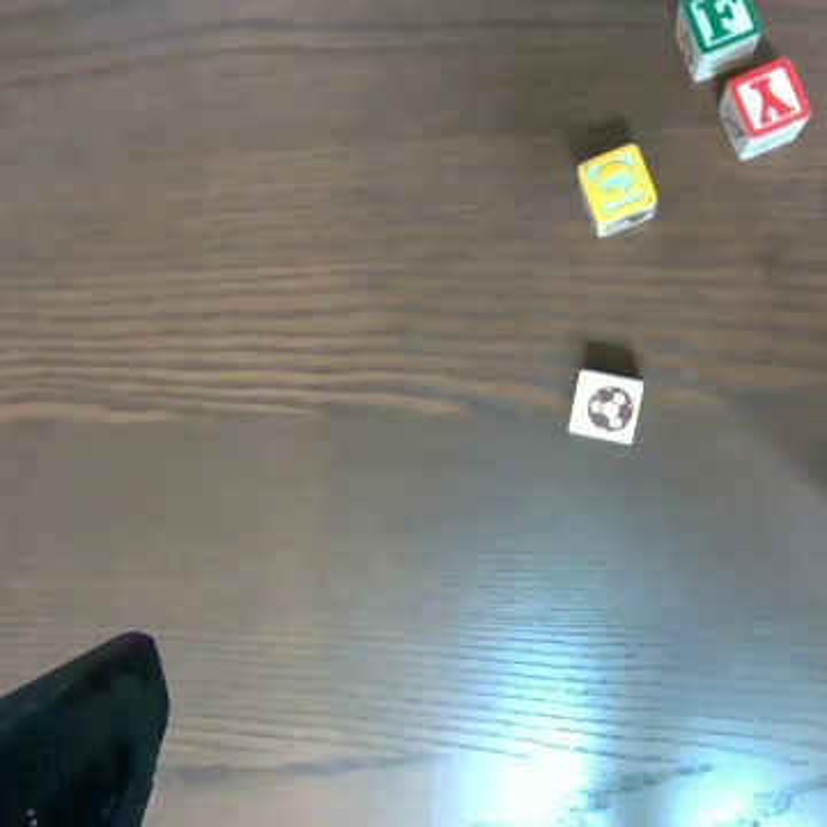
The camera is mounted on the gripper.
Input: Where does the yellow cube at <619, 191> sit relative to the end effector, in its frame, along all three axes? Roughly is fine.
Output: Right by 5 cm, up by 1 cm, forward by 29 cm
